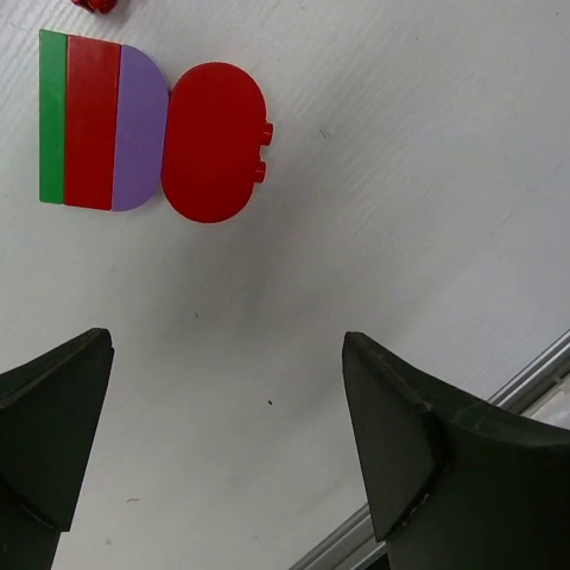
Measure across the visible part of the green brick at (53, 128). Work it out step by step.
True span ≈ 6.2 cm
Endpoints: (53, 32), (53, 202)
Span in pixels = 202 − 32 = 170 px
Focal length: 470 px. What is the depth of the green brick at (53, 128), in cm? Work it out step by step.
Distance from the camera = focal length × true span ÷ span in pixels = 470 × 6.2 ÷ 170 = 17.1 cm
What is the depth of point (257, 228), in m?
0.24
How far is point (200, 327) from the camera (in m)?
0.26
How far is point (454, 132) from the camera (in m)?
0.23
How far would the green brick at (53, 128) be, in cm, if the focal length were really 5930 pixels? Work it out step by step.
Distance from the camera = focal length × true span ÷ span in pixels = 5930 × 6.2 ÷ 170 = 216.3 cm
